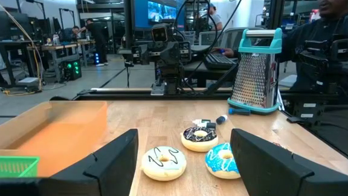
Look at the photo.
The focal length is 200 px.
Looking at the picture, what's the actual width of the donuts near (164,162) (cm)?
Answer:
8.1 centimeters.
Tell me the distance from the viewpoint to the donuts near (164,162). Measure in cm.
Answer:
35.0 centimeters.
